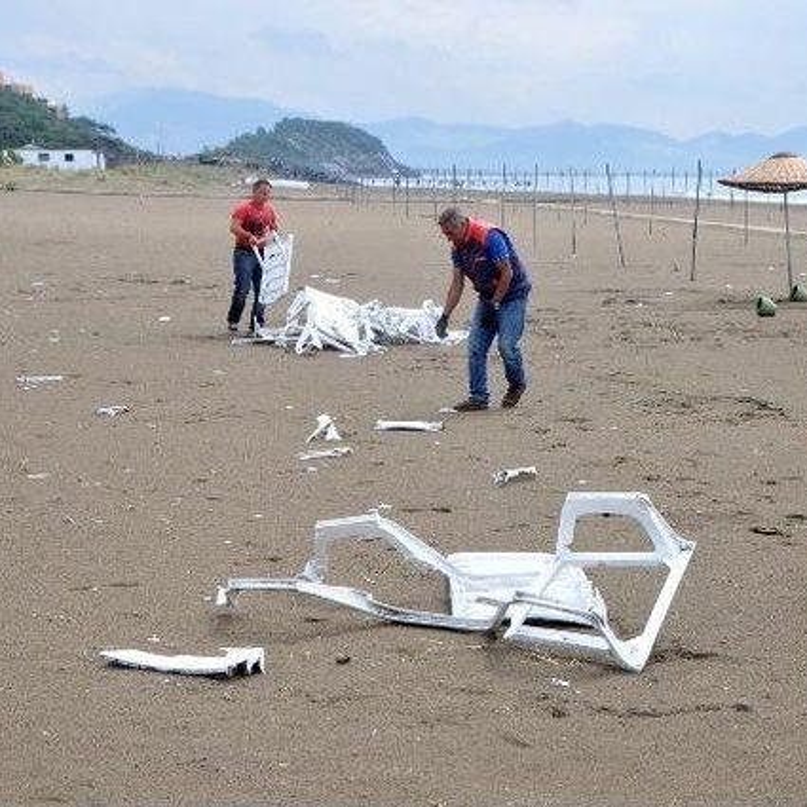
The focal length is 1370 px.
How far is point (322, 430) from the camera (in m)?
9.477
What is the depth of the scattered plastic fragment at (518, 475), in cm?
810.9
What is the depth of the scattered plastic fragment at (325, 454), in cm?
882.0
